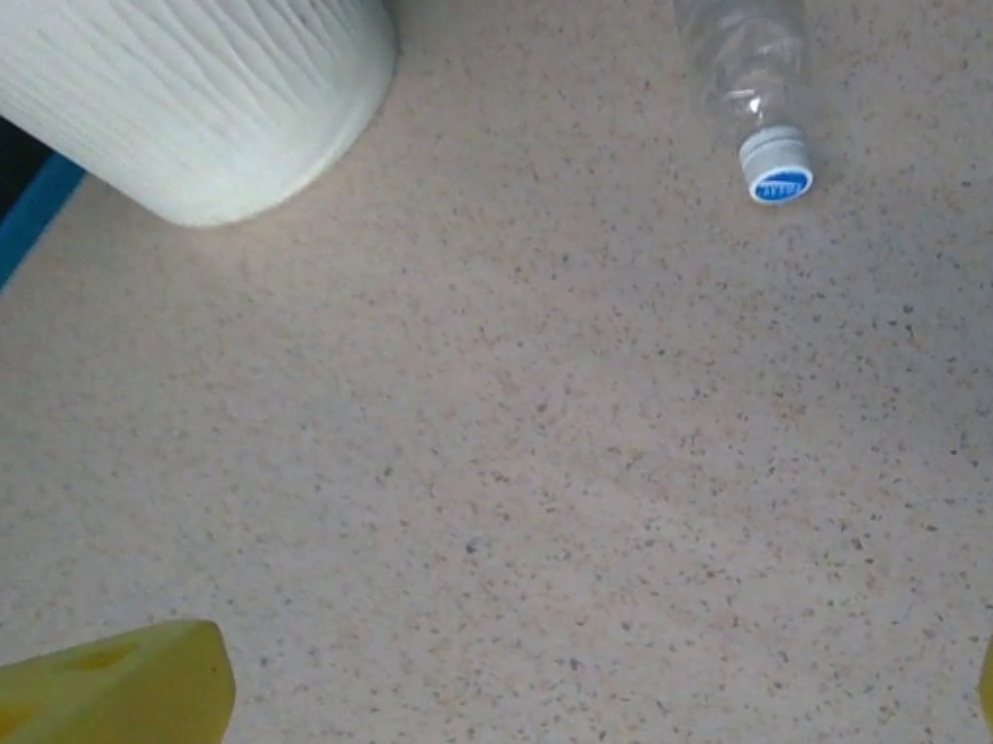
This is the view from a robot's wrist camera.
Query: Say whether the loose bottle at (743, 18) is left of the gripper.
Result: no
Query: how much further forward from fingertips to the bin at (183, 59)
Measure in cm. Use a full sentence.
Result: In the gripper's forward direction, the gap from the tips to the bin at (183, 59) measures 36.5 centimetres.
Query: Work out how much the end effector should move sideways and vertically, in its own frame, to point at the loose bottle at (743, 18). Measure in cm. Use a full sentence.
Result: Aligning the claw with the loose bottle at (743, 18) in the gripper's own frame takes 6.7 centimetres right and 6.5 centimetres up.
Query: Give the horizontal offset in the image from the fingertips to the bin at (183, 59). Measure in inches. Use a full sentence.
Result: To line the gripper up with the bin at (183, 59), it needs to move 8.7 inches left.
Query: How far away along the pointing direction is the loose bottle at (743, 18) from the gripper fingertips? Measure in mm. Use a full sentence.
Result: Along the tool axis, the loose bottle at (743, 18) sits beyond the tool tip by 320 millimetres.
